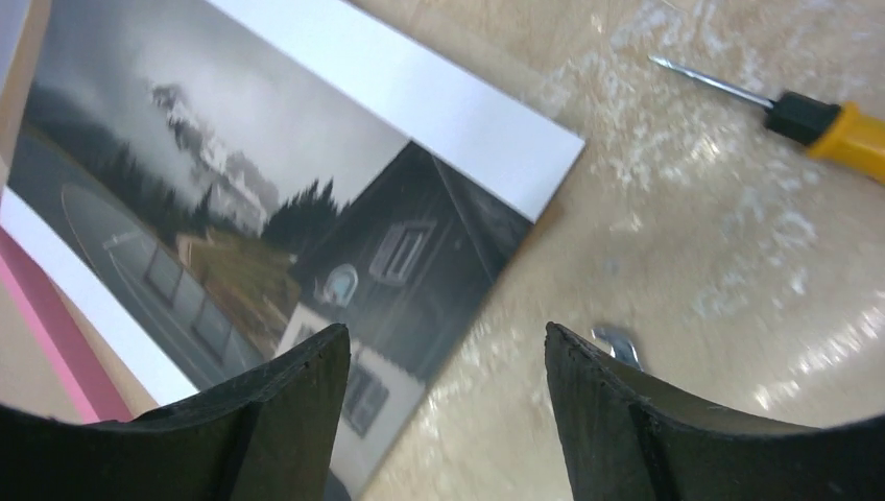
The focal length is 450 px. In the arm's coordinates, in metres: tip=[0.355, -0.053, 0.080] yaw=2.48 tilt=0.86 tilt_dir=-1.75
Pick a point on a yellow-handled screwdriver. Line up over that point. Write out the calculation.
Yellow-handled screwdriver: pixel (840, 135)
Where the gripper would land: (512, 305)
Error right in the picture ≈ 0.109 m
Error up in the picture ≈ 0.065 m
Picture right, in the arm's axes = (cos(yaw), sin(yaw)) = (cos(2.48), sin(2.48)) = (-0.789, 0.614)
Picture up, in the arm's axes = (-sin(yaw), cos(yaw)) = (-0.614, -0.789)
Move = error right × picture right + error up × picture up = 0.109 × (-0.789, 0.614) + 0.065 × (-0.614, -0.789) = (-0.126, 0.016) m
Target = tip + move = (0.355, -0.053) + (-0.126, 0.016) = (0.229, -0.037) m
Distance to move = √((-0.126)² + 0.016²) = 0.127 m
Lined up before the move (within 0.02 m)? 0.127 ≥ 0.02, so no
